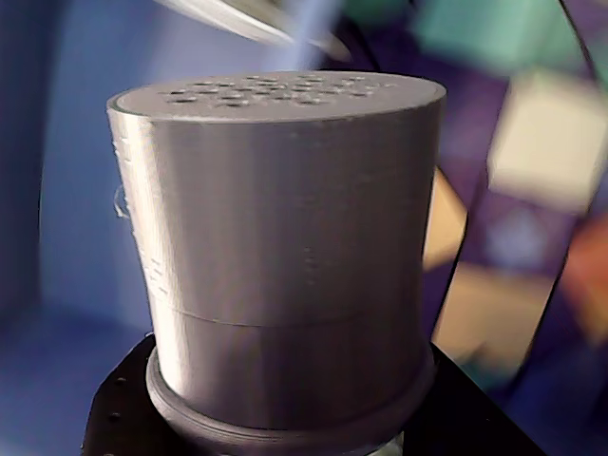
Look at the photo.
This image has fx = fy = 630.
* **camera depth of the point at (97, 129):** 334 millimetres
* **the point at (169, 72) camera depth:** 316 millimetres
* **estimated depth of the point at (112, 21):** 313 millimetres
